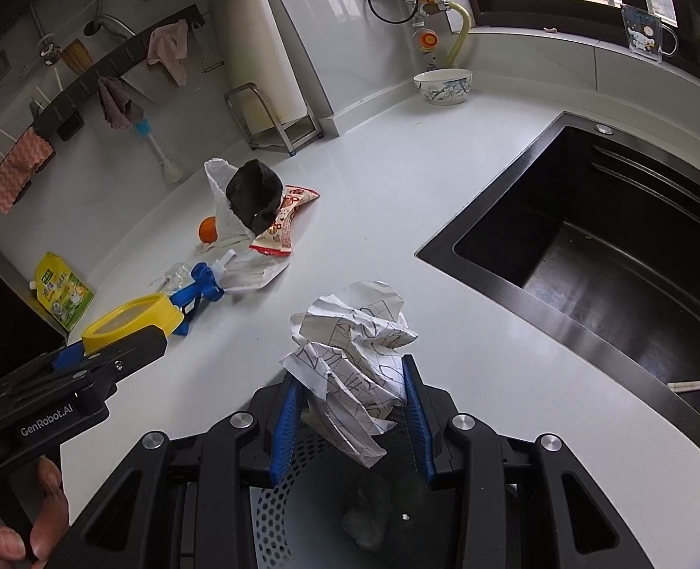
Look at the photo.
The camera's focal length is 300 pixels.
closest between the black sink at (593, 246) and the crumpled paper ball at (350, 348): the crumpled paper ball
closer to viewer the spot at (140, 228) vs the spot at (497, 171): the spot at (497, 171)
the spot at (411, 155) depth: 38 cm
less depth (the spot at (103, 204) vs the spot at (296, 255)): the spot at (296, 255)
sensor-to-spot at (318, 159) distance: 47 cm
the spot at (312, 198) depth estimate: 37 cm
